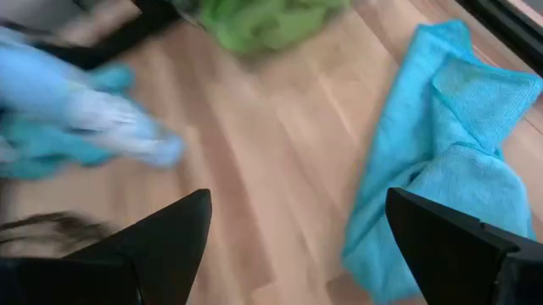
Is the spot at (x=326, y=47) in excess of 60 centimetres from the lens? Write 1 for yes and 0 for no.
0
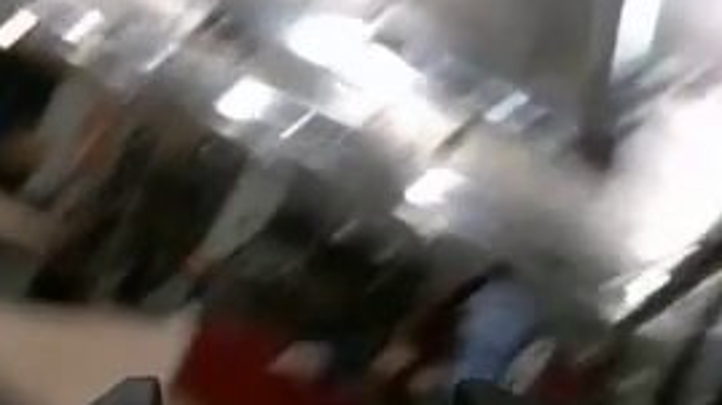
Is the spot at (x=288, y=403) in excess of 100 centimetres from the lens? Write 1 for yes and 0 for no.
1
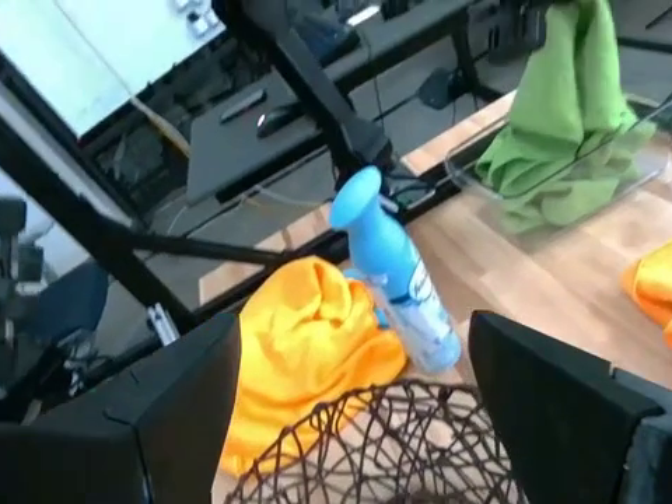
Is the spot at (x=427, y=318) in excess of 18 centimetres from the lens? Write 1 for yes and 0 for no.
1
